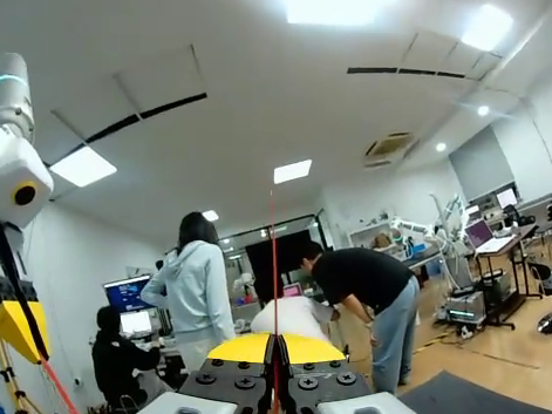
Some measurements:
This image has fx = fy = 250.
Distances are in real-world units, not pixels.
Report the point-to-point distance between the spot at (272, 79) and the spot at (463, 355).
2.8 metres
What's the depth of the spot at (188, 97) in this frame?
1.8 metres
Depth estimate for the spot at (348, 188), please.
5.0 metres
